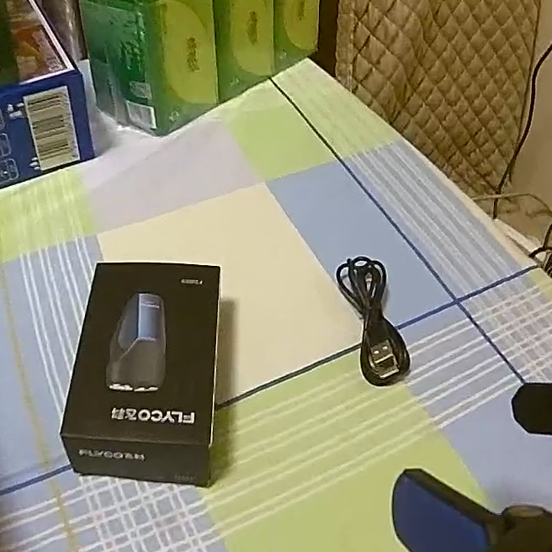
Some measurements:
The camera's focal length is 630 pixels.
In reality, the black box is 7.8 centimetres wide.
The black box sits 33.4 centimetres from the camera.
